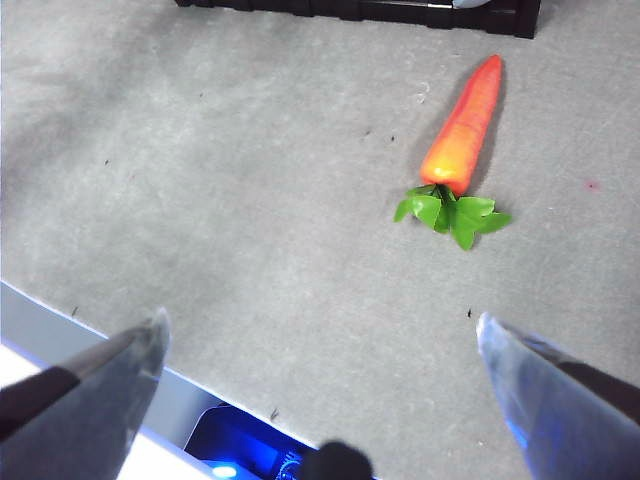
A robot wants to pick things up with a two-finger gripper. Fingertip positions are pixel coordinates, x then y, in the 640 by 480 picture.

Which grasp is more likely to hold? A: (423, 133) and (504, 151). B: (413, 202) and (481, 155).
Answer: A

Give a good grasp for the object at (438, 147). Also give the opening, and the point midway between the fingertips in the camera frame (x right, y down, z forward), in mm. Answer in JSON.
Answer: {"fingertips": [[431, 133], [496, 153]], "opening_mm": 55, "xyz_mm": [110, -78, 368]}

